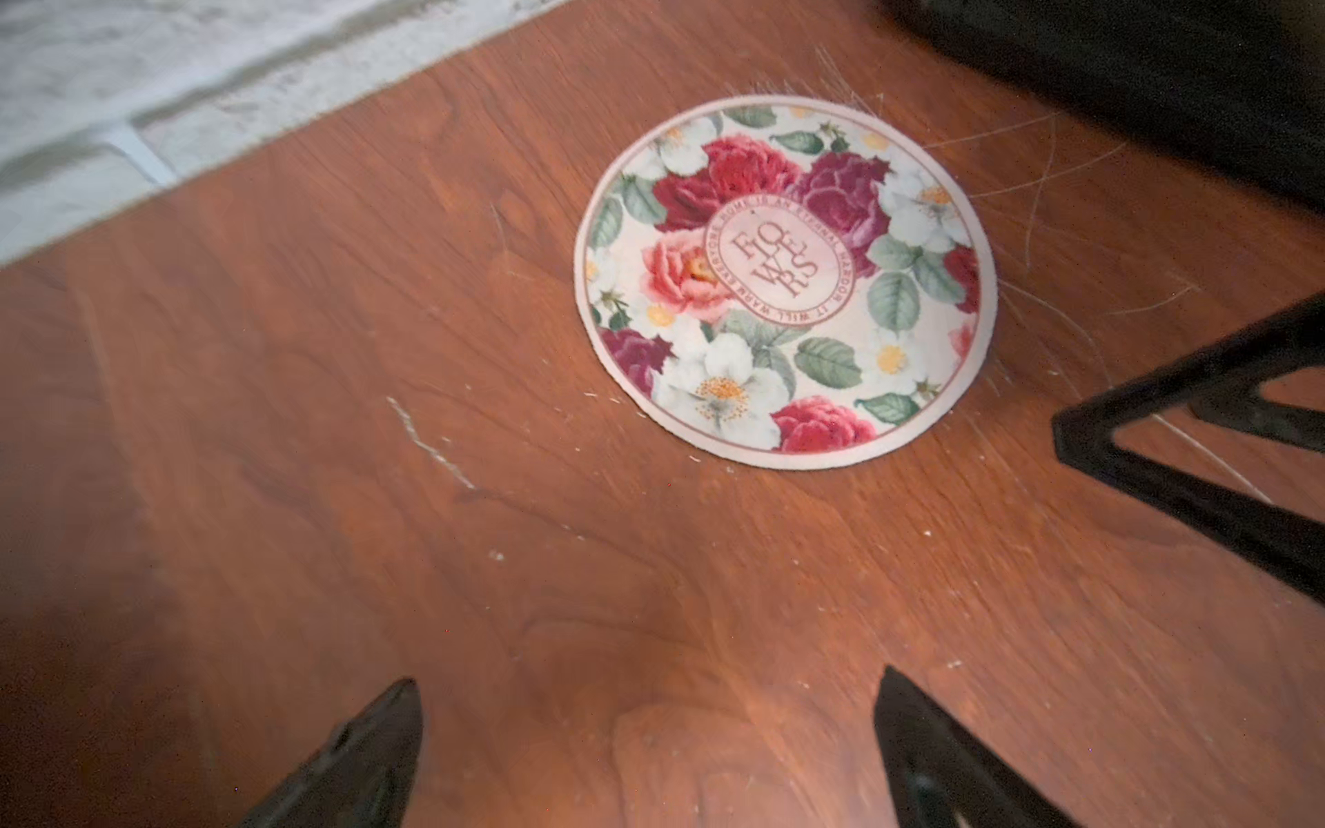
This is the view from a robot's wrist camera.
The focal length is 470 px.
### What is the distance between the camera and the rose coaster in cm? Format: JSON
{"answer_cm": 21}

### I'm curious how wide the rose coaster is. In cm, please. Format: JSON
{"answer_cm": 19}

